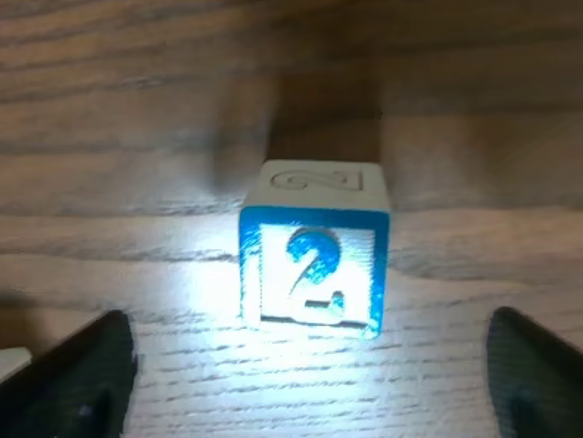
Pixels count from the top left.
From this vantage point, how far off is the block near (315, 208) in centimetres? 9.2
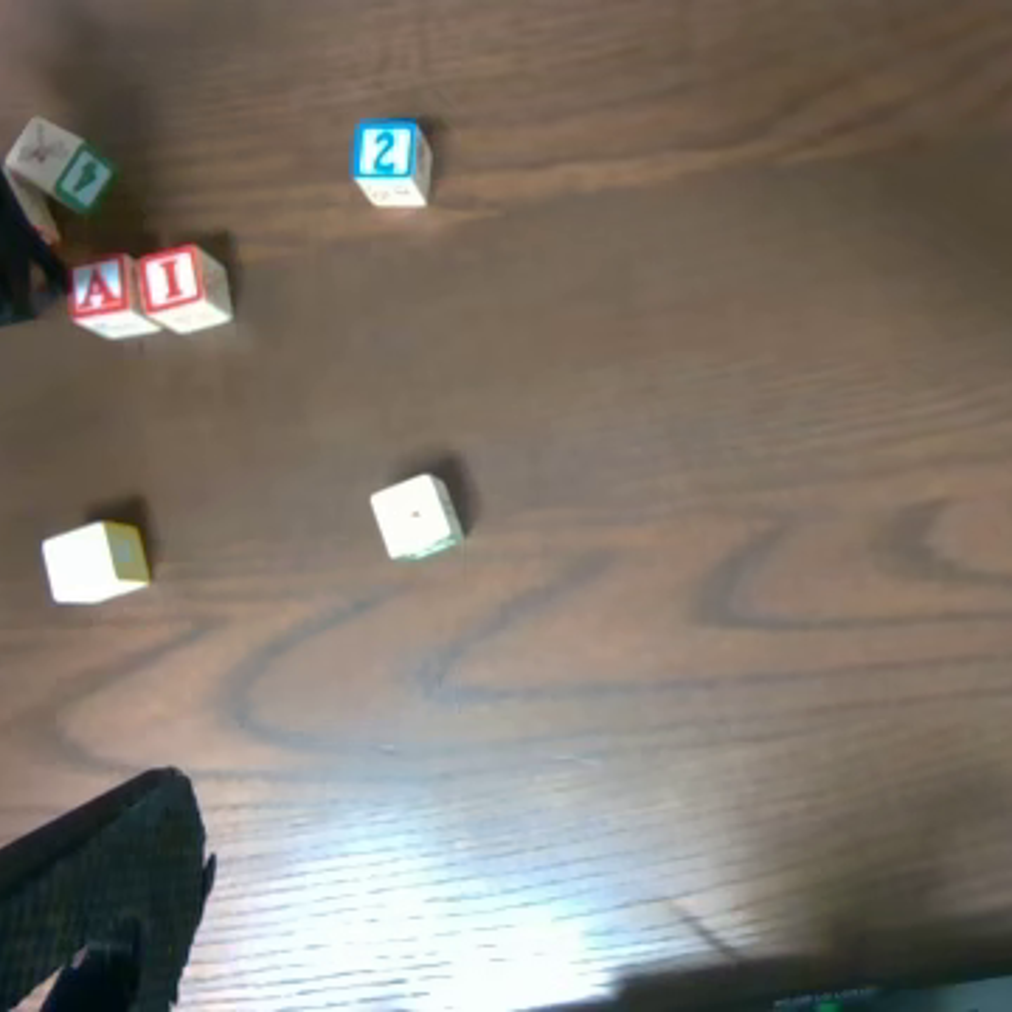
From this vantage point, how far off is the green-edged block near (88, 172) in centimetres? 46.3
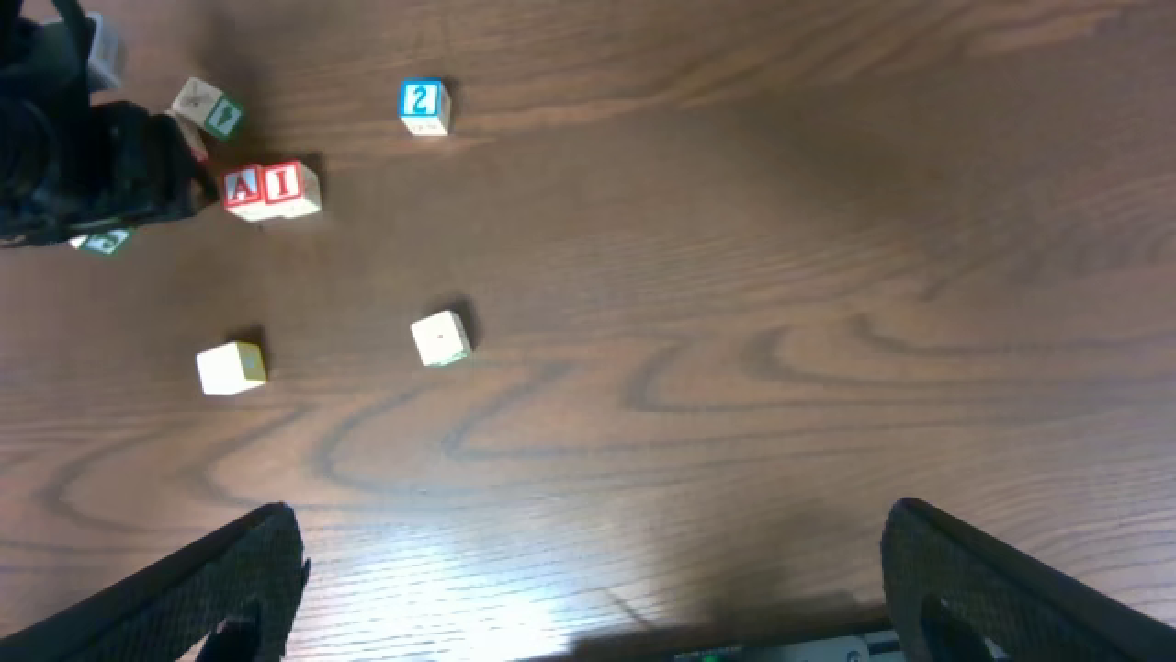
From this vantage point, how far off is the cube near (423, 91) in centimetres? 44.0
